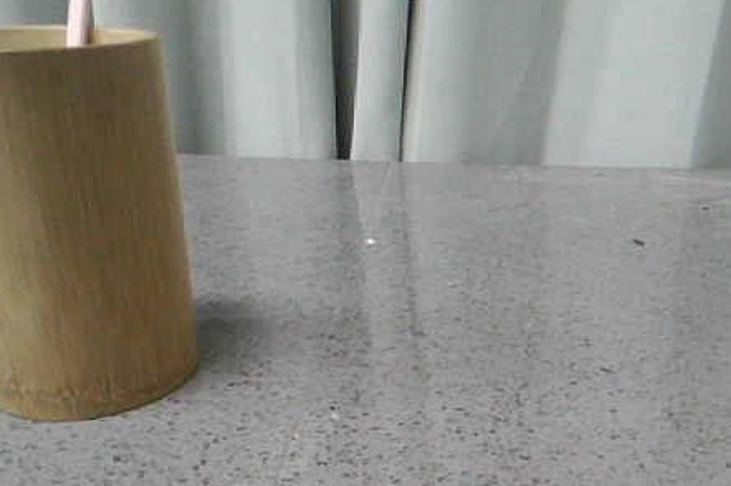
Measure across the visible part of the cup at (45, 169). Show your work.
Actual size ≈ 14.7 cm
Opposite edges: (26, 26), (78, 416)
Apparent size = √((78 - 26)² + (416 - 26)²) = 393 px
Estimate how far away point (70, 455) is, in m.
0.279
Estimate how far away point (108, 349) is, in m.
0.292
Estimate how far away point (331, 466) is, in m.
0.277
